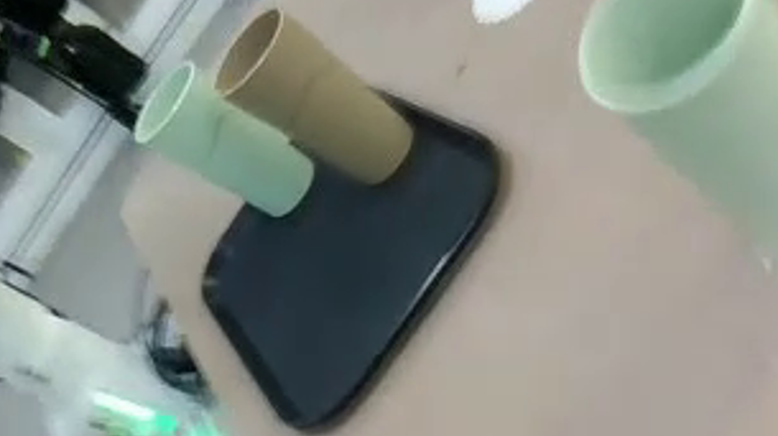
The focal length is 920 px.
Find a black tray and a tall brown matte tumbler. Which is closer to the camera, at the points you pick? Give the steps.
Black tray: pixel (320, 289), depth ≈ 76.6 cm
Tall brown matte tumbler: pixel (279, 72), depth ≈ 68.6 cm
Compare the depths: 68.6 < 76.6
Closer: tall brown matte tumbler
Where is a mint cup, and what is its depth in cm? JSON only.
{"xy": [756, 93], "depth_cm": 32.2}
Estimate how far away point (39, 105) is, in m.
4.410
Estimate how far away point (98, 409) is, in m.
1.143
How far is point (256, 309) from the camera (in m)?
0.833
